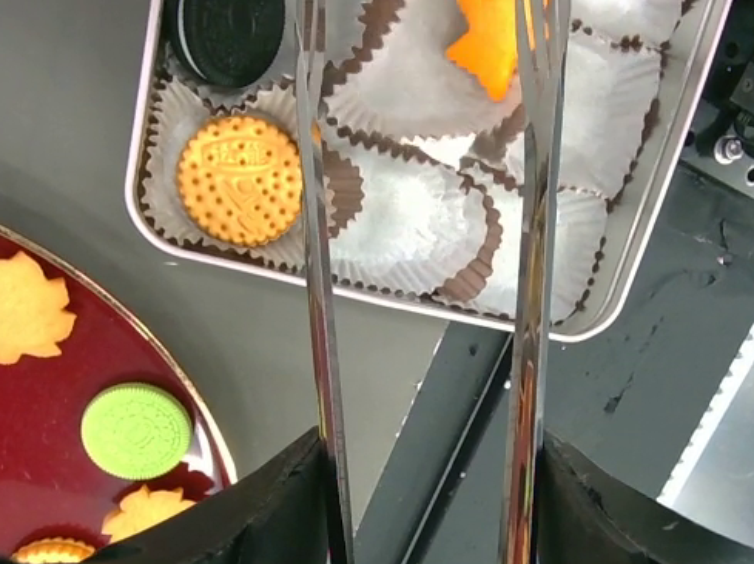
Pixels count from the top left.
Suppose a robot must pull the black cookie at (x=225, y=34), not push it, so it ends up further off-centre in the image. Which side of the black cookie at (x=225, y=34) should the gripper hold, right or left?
Left.
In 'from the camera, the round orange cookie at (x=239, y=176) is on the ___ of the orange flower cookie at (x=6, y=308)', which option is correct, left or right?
Right.
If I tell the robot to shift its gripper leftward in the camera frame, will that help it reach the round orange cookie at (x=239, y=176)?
Yes.
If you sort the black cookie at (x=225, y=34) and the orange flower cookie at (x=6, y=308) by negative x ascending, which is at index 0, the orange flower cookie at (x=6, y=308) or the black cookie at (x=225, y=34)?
The black cookie.
